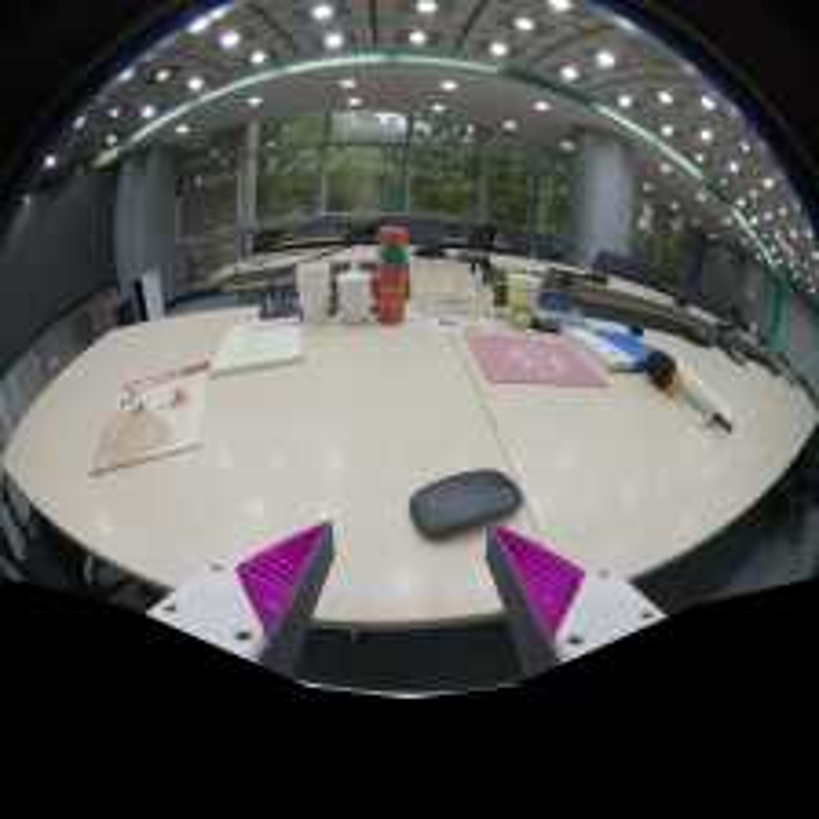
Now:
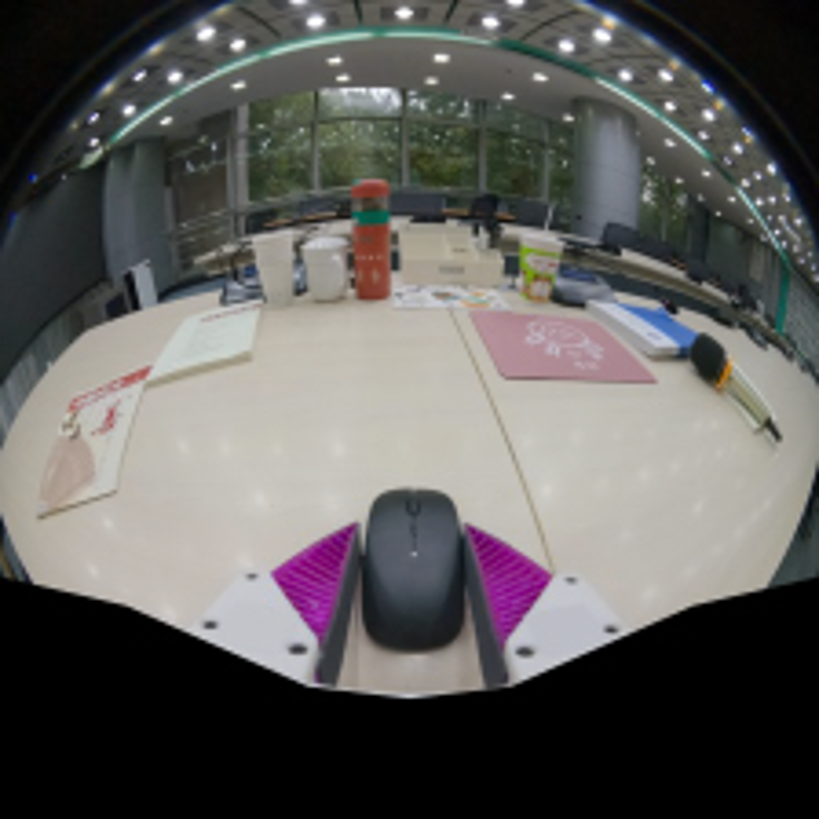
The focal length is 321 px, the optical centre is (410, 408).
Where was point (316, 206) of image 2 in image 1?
[321, 229]
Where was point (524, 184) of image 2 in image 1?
[522, 211]
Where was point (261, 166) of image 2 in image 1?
[266, 183]
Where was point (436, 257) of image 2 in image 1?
[441, 291]
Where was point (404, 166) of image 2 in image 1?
[407, 192]
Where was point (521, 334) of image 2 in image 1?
[503, 352]
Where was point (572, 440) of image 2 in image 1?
[533, 418]
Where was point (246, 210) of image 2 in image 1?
[254, 228]
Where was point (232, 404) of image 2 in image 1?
[297, 390]
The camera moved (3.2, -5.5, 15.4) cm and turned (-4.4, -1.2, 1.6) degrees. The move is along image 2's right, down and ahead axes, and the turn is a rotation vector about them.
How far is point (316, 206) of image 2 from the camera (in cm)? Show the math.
Same point in image 1: (321, 229)
Lens distortion: too large to triangulate
Depth by eye: about 362.1 cm
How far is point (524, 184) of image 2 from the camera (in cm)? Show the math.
Same point in image 1: (522, 211)
Lens distortion: too large to triangulate
Depth by eye: about 431.5 cm
